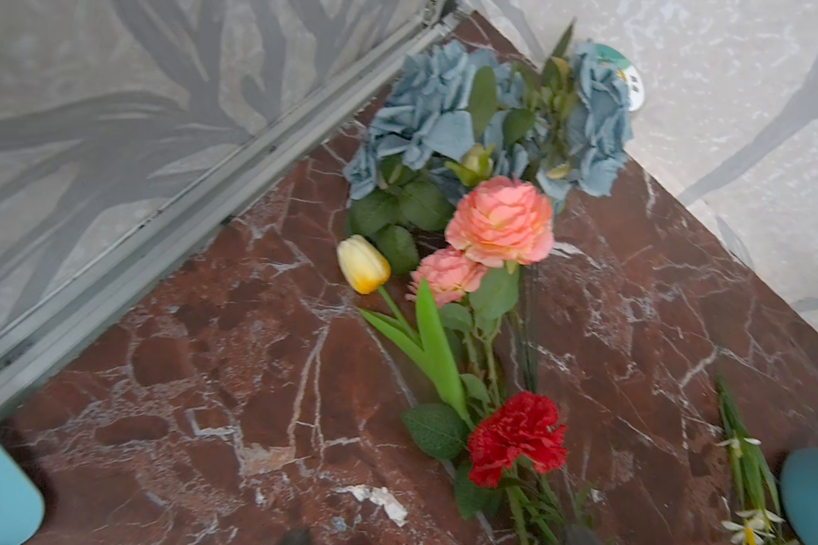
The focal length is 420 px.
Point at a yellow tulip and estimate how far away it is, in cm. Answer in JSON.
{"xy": [361, 260], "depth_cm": 32.7}
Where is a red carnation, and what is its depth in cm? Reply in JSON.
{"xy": [520, 429], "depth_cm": 27.8}
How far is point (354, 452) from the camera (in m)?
0.31
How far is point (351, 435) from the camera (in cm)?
31.2
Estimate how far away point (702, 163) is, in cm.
50.6
